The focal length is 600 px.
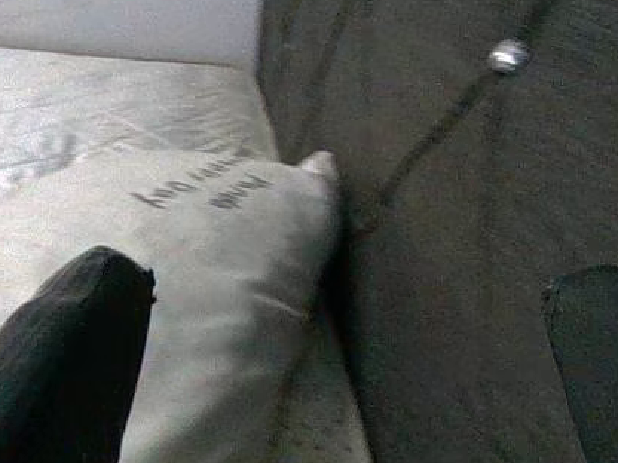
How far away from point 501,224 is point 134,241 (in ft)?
0.836

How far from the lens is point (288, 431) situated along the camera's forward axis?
1.667ft

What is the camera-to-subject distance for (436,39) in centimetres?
41.1

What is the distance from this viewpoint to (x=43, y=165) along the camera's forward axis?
878mm

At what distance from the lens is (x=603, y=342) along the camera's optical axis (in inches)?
3.37

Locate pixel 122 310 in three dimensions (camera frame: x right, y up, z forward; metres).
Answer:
(-0.026, -0.011, 0.085)

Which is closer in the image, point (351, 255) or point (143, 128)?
point (351, 255)

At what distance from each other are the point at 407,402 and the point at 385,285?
0.097 m

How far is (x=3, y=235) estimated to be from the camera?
43.3 centimetres

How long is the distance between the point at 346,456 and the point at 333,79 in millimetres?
396

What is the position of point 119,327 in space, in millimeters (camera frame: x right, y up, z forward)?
(-26, -13, 83)

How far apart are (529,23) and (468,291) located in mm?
144

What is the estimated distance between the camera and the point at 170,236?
0.449 m

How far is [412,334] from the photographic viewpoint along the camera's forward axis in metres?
0.426

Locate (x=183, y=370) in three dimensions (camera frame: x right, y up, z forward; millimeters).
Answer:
(-76, -84, 362)

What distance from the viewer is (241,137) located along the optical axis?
104.8cm

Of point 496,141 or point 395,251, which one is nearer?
point 496,141

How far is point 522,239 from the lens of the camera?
0.974ft

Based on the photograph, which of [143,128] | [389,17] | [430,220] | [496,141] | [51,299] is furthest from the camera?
[143,128]

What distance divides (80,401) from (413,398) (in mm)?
375

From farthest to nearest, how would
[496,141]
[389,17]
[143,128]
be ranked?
[143,128] > [389,17] > [496,141]

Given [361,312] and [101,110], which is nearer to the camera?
[361,312]

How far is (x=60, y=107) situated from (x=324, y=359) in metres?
0.741
